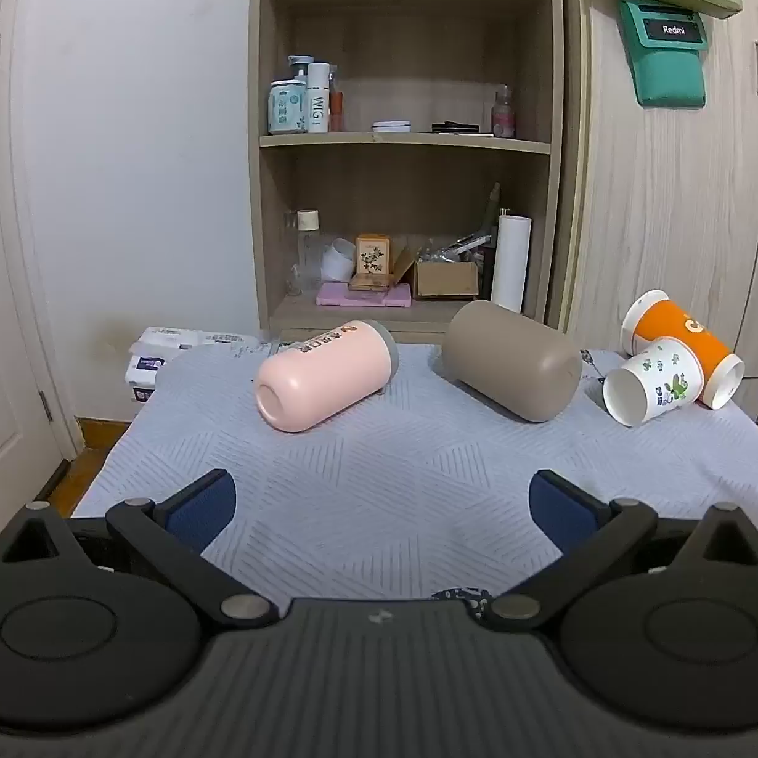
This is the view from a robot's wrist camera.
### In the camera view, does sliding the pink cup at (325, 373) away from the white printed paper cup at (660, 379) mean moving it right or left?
left

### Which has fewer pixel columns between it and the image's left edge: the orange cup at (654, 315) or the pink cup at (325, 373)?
the pink cup

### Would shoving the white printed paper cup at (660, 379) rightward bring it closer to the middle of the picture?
no

